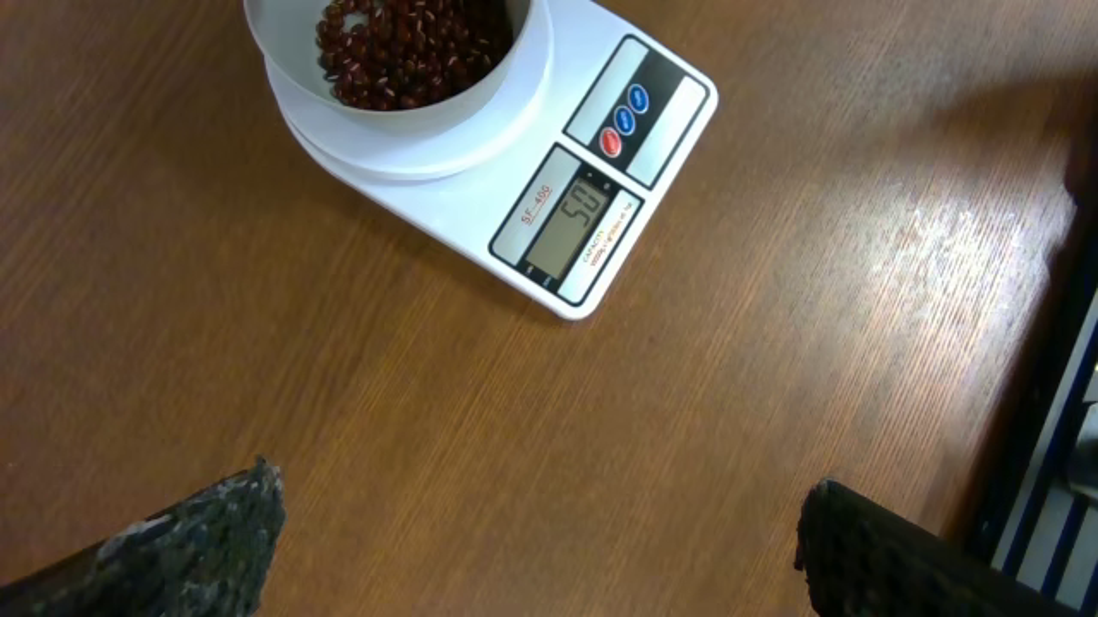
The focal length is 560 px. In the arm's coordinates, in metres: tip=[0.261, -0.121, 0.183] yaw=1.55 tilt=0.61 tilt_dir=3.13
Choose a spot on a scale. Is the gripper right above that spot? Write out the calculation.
Scale: at (532, 185)
Spot straight below the gripper: (548, 432)
Gap right in the picture ~ -0.010 m
Gap up in the picture ~ 0.125 m
Picture right, in the arm's axes = (cos(yaw), sin(yaw)) = (cos(1.55), sin(1.55)) = (0.021, 1.000)
Picture up, in the arm's axes = (-sin(yaw), cos(yaw)) = (-1.000, 0.021)
Move = gap right * picture right + gap up * picture up = -0.010 * (0.021, 1.000) + 0.125 * (-1.000, 0.021) = (-0.125, -0.007) m
New position = tip + move = (0.261, -0.121) + (-0.125, -0.007) = (0.136, -0.128) m
Length of the move = sqrt((-0.125)**2 + (-0.007)**2) = 0.125 m
Lined up (within 0.02 m)? 0.125 >= 0.02, so no
